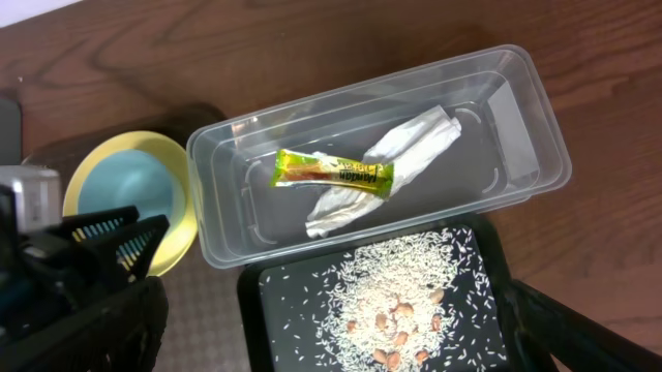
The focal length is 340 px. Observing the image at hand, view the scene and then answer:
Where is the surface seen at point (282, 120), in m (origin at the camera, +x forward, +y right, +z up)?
(0.328, -0.044, 0.063)

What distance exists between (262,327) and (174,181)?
192 mm

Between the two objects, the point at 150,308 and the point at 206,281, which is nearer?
the point at 150,308

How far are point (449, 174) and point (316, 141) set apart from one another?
155 millimetres

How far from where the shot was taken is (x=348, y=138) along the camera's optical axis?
0.387 m

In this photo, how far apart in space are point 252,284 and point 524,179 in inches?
12.04

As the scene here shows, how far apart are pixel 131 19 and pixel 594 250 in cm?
64.6

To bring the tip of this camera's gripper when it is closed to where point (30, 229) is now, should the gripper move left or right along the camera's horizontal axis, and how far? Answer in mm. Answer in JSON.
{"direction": "left", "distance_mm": 198}

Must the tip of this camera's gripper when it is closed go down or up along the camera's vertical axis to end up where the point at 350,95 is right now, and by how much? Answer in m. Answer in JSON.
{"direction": "up", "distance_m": 0.118}

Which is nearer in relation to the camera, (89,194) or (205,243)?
(205,243)

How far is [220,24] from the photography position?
45.1 centimetres

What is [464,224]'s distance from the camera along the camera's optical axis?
364 mm

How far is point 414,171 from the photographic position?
1.185 feet

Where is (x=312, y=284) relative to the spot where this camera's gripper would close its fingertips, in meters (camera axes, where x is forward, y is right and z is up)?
(0.281, -0.017, -0.077)

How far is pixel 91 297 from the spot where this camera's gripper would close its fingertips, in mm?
224

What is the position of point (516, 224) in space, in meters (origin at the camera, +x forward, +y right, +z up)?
(0.358, 0.203, -0.043)

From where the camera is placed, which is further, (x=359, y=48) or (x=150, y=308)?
(x=359, y=48)

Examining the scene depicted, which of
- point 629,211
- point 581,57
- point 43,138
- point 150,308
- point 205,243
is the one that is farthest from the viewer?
point 43,138

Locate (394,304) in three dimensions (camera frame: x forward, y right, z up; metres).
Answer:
(0.359, 0.071, -0.129)

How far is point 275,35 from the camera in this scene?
43.7 cm

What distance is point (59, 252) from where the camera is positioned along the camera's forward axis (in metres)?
0.226

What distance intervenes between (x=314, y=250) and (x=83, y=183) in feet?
0.893

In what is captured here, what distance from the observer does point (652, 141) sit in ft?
1.161

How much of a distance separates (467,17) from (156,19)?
415 millimetres

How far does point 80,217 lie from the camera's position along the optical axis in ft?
0.947

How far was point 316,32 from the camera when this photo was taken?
429 mm

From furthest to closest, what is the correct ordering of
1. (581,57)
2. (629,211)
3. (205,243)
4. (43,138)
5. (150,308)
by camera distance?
(43,138), (581,57), (629,211), (205,243), (150,308)
